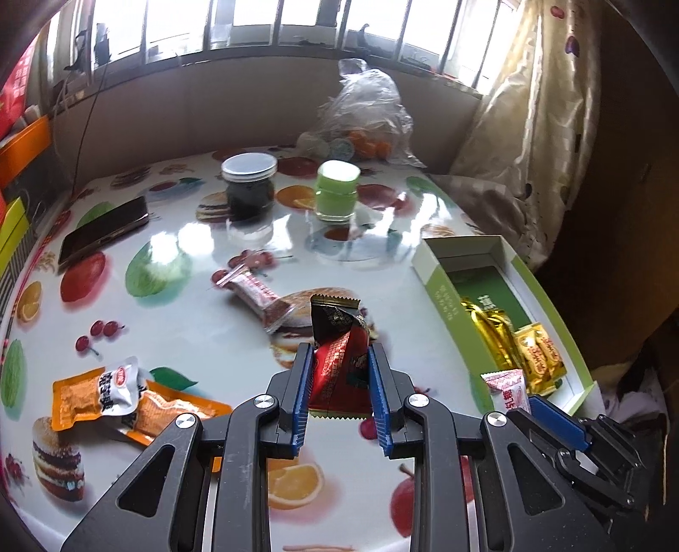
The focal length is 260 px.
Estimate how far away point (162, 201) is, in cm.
31.2
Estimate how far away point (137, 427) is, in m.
0.132
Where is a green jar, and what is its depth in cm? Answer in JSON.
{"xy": [338, 177], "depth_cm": 28.6}
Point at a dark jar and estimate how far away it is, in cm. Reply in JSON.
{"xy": [248, 173], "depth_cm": 27.2}
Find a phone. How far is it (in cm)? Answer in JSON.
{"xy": [130, 215], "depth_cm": 27.0}
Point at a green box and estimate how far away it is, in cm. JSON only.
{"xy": [486, 271], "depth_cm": 30.7}
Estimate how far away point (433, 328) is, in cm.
24.3
